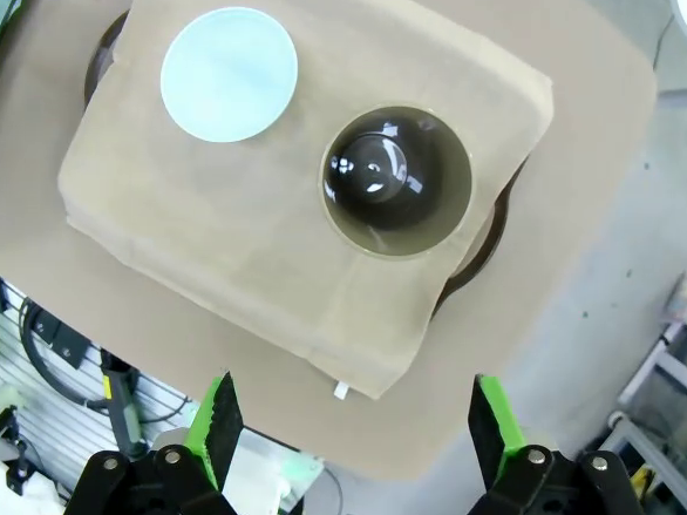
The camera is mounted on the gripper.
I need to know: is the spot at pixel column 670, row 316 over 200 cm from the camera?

no

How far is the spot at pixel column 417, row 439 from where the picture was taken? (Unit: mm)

approx. 466 mm

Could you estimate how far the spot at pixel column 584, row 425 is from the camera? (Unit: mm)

approx. 1528 mm

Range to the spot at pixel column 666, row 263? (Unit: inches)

approx. 53.4 in

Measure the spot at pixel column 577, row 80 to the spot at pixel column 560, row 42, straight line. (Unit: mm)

approx. 42 mm

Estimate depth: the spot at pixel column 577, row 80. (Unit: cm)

approx. 35.9 cm

